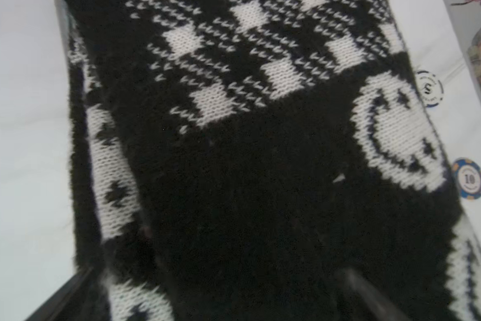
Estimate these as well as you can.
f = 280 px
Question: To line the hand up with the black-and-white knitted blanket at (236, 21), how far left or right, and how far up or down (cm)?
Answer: right: 1.0 cm, up: 7.0 cm

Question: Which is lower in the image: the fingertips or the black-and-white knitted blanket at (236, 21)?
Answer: the fingertips

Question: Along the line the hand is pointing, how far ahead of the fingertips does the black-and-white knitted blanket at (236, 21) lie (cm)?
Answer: 10.0 cm

